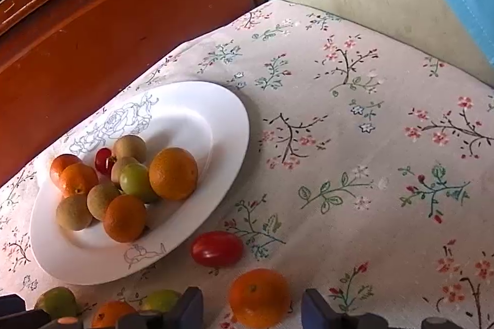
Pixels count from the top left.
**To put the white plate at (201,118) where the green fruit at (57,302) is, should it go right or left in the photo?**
Left

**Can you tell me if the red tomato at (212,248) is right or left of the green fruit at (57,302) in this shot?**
Right

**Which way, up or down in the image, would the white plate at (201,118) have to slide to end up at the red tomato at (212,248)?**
Down

